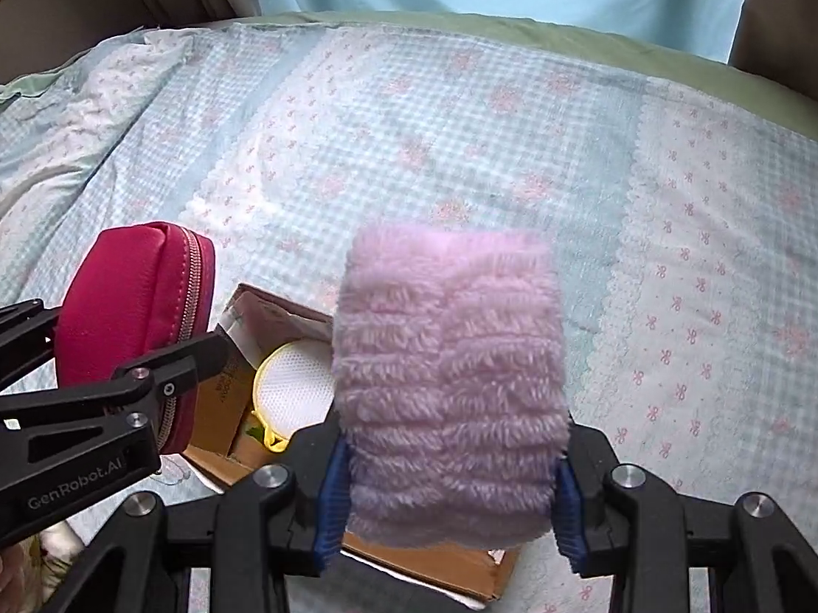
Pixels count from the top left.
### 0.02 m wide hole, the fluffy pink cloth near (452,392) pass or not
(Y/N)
N.

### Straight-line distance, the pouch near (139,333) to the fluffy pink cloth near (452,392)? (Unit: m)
Approx. 0.132 m.

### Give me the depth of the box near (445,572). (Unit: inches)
Approx. 11.2 in.

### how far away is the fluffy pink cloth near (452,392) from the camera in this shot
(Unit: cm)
Approx. 8.5 cm.

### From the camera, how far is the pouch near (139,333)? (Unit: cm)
Approx. 14.3 cm.

